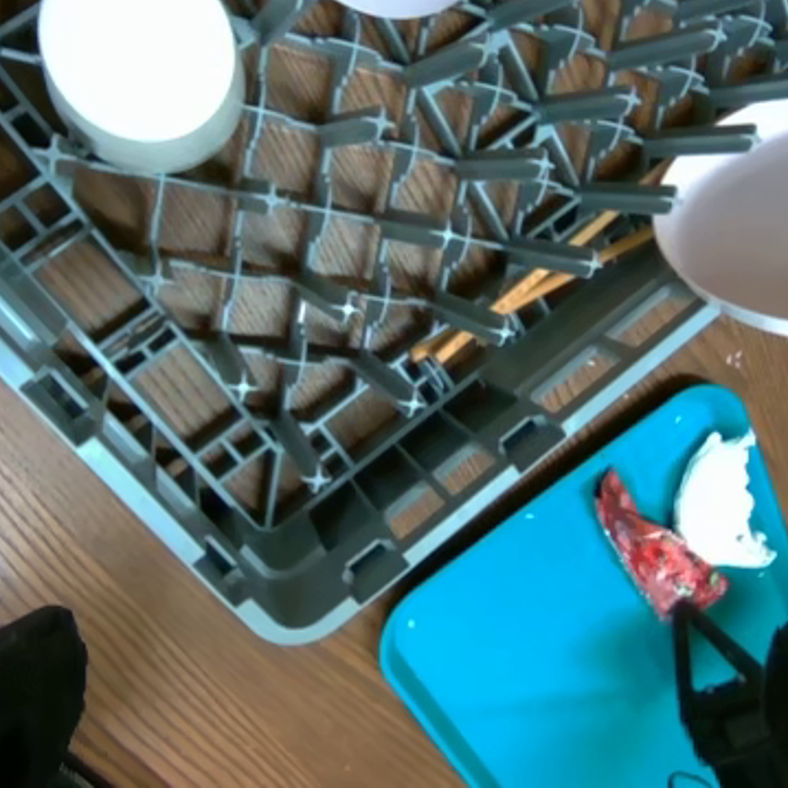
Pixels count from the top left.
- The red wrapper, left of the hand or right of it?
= right
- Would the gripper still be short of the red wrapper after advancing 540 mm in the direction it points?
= No
